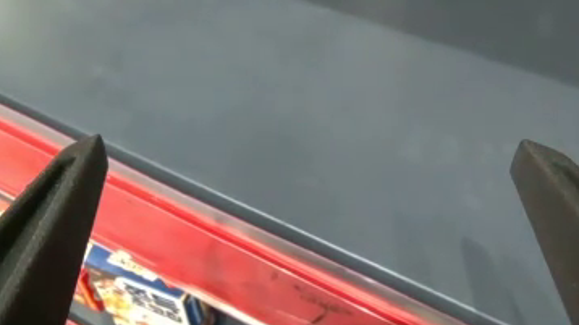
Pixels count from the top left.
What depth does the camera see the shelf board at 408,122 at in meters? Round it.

0.27

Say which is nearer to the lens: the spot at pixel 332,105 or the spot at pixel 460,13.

spot at pixel 332,105

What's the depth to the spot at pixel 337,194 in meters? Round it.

0.24

